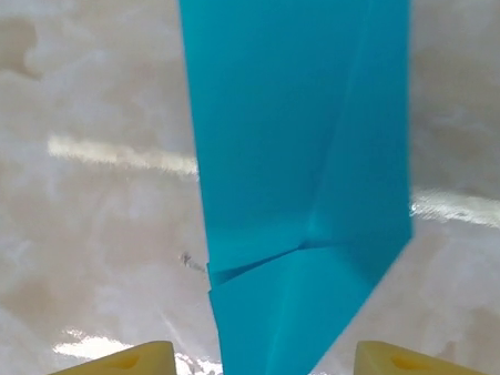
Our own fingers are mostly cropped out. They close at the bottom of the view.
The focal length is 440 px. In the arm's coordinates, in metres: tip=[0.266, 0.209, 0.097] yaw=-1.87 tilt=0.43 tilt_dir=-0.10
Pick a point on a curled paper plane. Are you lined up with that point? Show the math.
Curled paper plane: at (298, 67)
Spot straight below the gripper: (284, 273)
Error right in the picture ~ 0.006 m
Error up in the picture ~ 0.086 m
Picture right, in the arm's axes = (cos(yaw), sin(yaw)) = (cos(-1.87), sin(-1.87)) = (-0.295, -0.956)
Picture up, in the arm's axes = (-sin(yaw), cos(yaw)) = (0.956, -0.295)
Move = error right * picture right + error up * picture up = 0.006 * (-0.295, -0.956) + 0.086 * (0.956, -0.295) = (0.080, -0.031) m
Goal = tip + move = (0.266, 0.209) + (0.080, -0.031) = (0.346, 0.178) m
Length of the move = sqrt(0.080**2 + (-0.031)**2) = 0.086 m
Lined up (within 0.02 m)? 0.086 >= 0.02, so no
